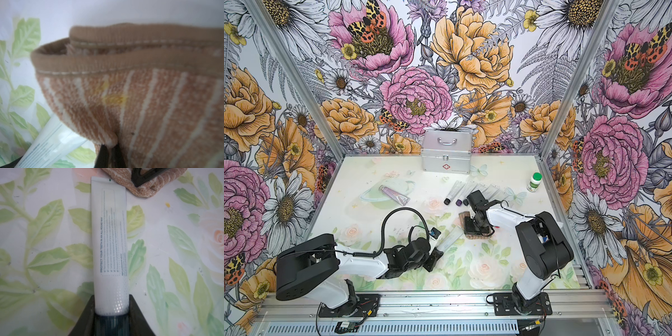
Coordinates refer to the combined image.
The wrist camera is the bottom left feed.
Need depth of the white toothpaste tube near 109,235 from the camera. -> 4.2 inches
Whats the length of the white toothpaste tube near 109,235 -> 5.8 inches
narrower than 0.67 inches, the white toothpaste tube near 109,235? -> No
